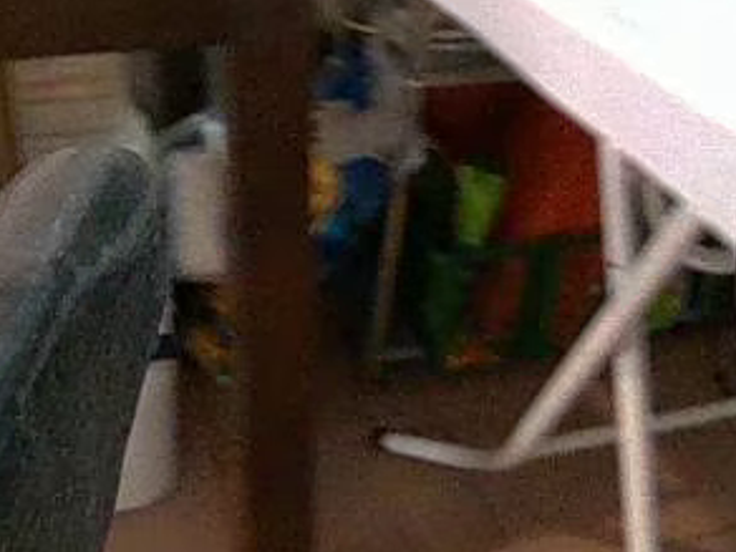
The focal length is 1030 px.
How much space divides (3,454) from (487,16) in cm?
50.3

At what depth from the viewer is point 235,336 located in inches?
33.24

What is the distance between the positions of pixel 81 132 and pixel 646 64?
0.937 meters

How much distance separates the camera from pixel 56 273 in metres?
0.074

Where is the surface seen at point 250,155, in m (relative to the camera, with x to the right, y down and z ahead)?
(-0.087, -0.090, 0.751)

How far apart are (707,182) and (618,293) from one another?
468mm

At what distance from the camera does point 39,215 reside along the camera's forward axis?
8.1 cm

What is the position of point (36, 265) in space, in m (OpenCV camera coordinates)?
(-0.024, -0.001, 0.074)

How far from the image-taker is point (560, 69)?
46.2 cm

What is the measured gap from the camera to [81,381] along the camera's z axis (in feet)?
0.251

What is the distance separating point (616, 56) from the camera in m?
0.417

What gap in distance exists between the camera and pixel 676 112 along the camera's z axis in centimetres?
38.0

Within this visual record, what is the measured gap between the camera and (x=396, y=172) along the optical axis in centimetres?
104.3

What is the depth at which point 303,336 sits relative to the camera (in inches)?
33.71

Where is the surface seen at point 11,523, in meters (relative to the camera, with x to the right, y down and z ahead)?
(-0.022, 0.015, 0.066)
